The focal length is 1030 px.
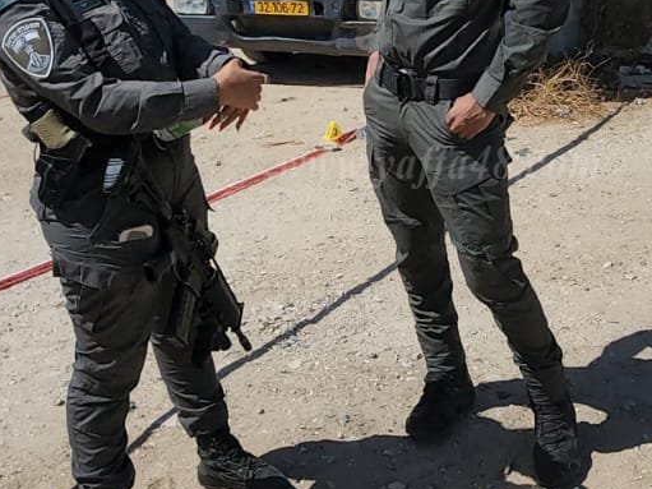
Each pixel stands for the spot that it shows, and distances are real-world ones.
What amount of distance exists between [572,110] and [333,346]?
351 cm

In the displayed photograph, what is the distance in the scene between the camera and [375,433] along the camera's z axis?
3209 mm

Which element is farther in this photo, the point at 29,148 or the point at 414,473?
the point at 29,148

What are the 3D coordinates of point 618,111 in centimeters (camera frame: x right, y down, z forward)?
(195, -88, 664)

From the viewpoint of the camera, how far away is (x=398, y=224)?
2.89m

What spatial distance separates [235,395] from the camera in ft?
11.4

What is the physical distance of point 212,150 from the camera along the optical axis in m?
6.46

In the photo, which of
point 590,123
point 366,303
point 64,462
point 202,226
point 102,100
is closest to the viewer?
point 102,100

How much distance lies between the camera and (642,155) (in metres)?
5.69

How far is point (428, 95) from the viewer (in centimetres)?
260

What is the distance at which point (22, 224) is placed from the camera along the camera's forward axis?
17.3ft

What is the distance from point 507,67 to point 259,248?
2424 mm

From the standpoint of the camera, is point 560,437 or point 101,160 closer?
point 101,160

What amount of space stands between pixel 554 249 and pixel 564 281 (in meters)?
0.35

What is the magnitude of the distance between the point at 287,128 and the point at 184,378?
419cm

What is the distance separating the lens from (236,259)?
15.1 ft

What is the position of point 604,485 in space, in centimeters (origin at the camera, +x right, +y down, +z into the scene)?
(77, 66, 284)

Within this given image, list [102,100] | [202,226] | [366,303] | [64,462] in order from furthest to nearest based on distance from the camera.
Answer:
1. [366,303]
2. [64,462]
3. [202,226]
4. [102,100]

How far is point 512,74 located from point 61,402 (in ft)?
6.25

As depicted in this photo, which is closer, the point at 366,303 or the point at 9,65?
the point at 9,65

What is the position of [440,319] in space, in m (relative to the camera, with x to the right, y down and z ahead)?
(0.35, 0.22, 3.06)

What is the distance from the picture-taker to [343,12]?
713 cm

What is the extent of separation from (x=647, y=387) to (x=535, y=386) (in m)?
0.65
